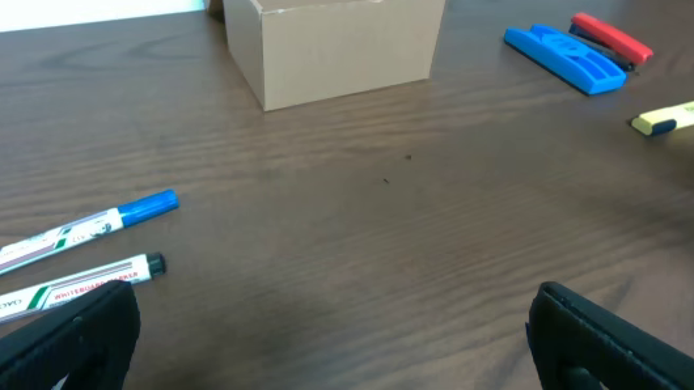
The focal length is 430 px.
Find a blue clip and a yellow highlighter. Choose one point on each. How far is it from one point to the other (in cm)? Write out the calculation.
Blue clip: at (584, 68), depth ≈ 46.5 cm
Yellow highlighter: at (669, 119), depth ≈ 41.1 cm
Gap across the image ≈ 8.0 cm
Depth gap = 46.5 - 41.1 = 5.4 cm
Total distance = √(gap across the image² + depth gap²) = √(8.0² + 5.4²) = 9.7 cm
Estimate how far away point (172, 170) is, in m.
0.338
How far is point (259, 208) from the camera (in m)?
0.313
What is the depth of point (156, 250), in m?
0.281
